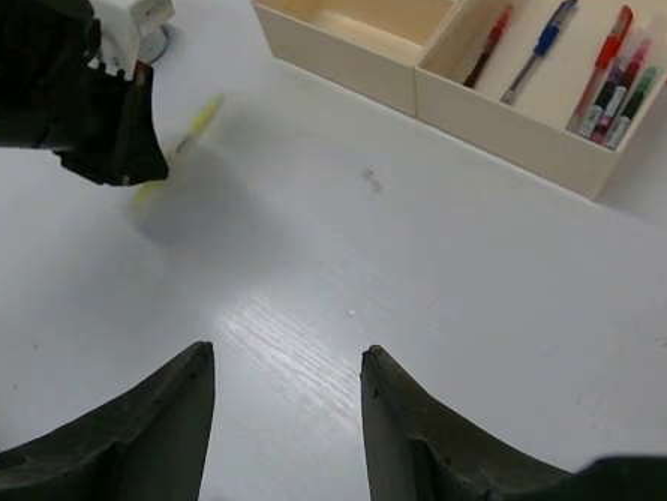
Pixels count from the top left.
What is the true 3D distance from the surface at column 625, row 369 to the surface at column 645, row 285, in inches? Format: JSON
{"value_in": 2.6}
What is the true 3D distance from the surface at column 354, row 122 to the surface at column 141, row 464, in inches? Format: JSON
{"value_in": 19.2}
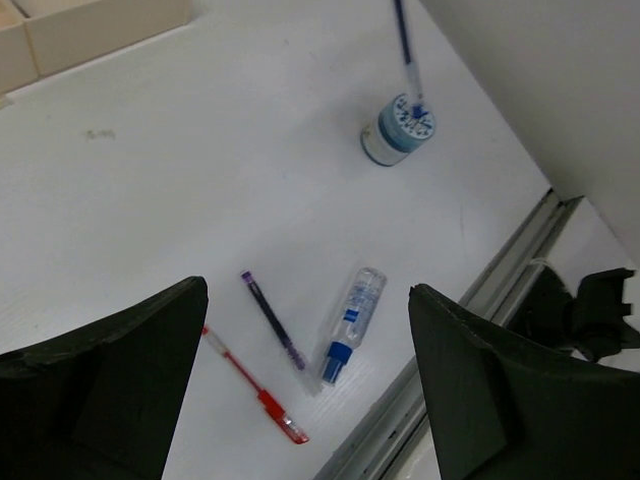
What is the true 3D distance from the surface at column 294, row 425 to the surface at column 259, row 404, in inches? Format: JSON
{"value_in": 1.6}
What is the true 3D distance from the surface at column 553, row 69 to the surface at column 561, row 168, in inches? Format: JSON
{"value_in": 6.8}
